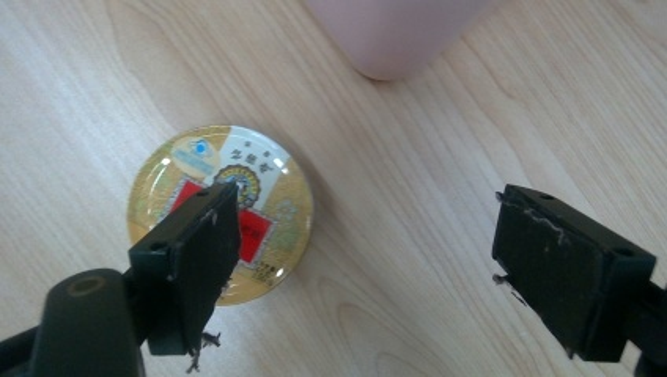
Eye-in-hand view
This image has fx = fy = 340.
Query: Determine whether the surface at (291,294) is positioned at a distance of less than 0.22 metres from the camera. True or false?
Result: True
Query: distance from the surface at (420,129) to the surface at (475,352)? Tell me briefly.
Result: Close to 0.111 metres.
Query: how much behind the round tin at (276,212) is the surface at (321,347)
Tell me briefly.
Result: 0.022 metres more distance.
